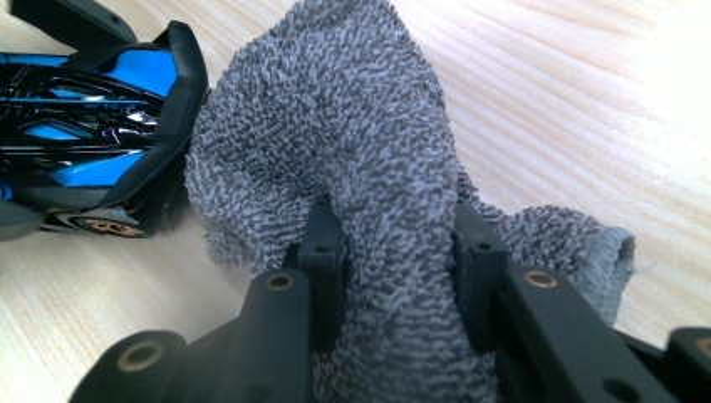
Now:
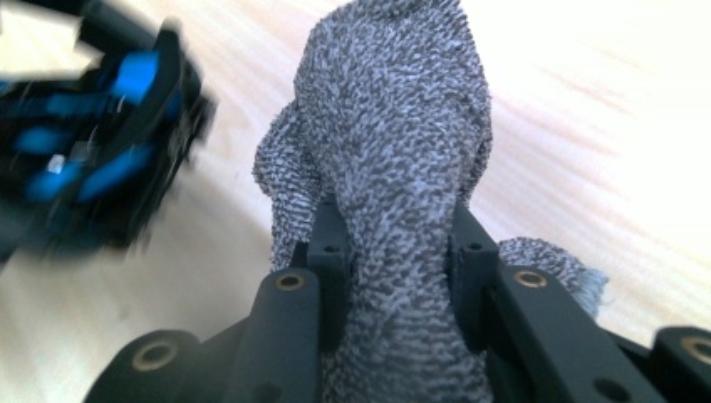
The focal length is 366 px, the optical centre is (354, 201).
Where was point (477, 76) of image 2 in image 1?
moved
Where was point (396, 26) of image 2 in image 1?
moved
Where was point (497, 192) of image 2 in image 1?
[478, 87]
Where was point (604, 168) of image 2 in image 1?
[610, 50]
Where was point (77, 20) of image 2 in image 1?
moved
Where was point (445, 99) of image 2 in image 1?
moved
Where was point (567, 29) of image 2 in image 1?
out of view
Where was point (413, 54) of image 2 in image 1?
moved
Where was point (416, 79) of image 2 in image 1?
moved
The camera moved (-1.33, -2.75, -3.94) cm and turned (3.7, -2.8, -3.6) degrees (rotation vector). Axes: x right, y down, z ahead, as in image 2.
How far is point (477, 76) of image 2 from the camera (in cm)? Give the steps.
Same point in image 1: it moved, so can't triangulate
Depth by eye ≈ 9.7 cm
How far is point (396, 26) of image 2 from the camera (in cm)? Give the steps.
Same point in image 1: it moved, so can't triangulate
Depth by eye ≈ 9.7 cm
